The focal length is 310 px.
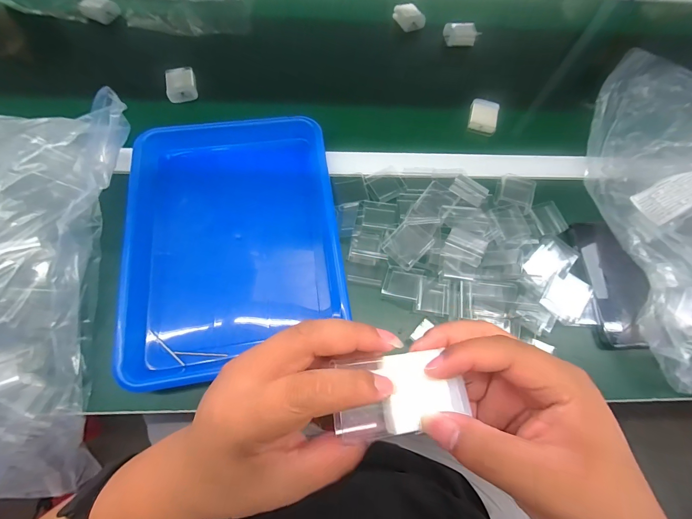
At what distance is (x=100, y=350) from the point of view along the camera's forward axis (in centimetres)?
34.9

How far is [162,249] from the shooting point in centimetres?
37.8

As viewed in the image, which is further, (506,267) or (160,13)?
(160,13)

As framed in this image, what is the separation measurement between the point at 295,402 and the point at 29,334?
0.321m

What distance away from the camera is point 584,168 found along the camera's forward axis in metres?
0.448

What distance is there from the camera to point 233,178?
433 millimetres

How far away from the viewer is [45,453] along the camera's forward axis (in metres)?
0.325

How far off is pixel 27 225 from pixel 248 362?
0.942ft

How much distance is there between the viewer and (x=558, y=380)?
0.159 meters

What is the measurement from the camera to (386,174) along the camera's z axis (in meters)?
0.427

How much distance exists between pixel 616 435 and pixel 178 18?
866 mm

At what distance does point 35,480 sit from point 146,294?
0.743 feet

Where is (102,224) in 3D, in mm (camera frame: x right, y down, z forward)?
(-273, -40, 346)

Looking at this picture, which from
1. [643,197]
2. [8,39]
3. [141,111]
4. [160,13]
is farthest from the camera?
[8,39]

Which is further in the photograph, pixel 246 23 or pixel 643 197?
pixel 246 23

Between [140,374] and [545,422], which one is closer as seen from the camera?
[545,422]

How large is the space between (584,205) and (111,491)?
1.922 ft

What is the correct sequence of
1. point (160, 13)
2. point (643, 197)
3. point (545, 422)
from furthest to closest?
point (160, 13) → point (643, 197) → point (545, 422)

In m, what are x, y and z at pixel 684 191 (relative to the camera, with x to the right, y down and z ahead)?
(0.403, -0.080, 0.368)

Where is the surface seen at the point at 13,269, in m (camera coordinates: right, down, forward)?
(-0.303, 0.009, 0.282)

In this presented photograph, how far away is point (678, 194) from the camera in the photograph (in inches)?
14.58

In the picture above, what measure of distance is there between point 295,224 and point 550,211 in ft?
1.154

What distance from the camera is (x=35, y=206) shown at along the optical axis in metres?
0.302
